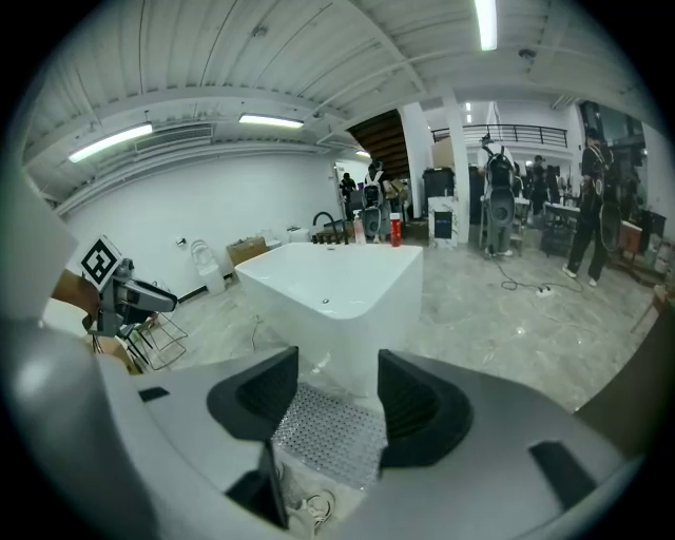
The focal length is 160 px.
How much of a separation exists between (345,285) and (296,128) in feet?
13.148

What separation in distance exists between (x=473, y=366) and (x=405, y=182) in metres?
3.850

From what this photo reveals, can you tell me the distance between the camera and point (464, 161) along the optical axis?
1.863m

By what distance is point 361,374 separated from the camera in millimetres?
597

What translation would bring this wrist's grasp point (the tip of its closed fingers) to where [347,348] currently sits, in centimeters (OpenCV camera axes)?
(2.9, 21.4, 41.5)

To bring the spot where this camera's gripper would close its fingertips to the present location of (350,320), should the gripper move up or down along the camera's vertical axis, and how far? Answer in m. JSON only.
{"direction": "down", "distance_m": 0.093}

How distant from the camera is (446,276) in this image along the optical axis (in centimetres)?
157.6

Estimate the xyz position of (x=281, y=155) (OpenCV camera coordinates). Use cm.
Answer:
(-149.3, -289.2, 328.4)

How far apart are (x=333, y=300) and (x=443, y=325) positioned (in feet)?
3.046

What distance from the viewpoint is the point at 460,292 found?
1281mm

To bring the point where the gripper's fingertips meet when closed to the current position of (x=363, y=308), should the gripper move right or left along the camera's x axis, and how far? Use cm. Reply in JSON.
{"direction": "right", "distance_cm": 7.7}

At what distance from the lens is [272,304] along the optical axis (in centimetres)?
90.0

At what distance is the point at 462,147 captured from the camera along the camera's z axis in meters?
1.777

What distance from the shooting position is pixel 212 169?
2291mm

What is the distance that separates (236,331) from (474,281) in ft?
8.118

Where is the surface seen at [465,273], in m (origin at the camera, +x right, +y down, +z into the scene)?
(1.417, 0.019, 1.543)

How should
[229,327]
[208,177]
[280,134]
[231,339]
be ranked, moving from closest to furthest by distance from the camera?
[231,339]
[229,327]
[208,177]
[280,134]

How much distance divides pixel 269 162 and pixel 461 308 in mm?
4411

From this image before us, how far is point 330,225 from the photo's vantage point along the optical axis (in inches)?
190.25

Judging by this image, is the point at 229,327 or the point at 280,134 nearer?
the point at 229,327

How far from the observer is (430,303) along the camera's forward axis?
4.132ft

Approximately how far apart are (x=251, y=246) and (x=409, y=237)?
3006mm

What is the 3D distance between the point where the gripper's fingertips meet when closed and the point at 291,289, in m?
0.653

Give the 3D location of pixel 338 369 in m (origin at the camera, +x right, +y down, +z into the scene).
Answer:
(-0.015, 0.460, 0.679)

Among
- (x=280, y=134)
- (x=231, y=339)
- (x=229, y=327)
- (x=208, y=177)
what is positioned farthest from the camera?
(x=280, y=134)

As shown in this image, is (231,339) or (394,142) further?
(394,142)

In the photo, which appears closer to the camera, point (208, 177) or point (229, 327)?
point (229, 327)
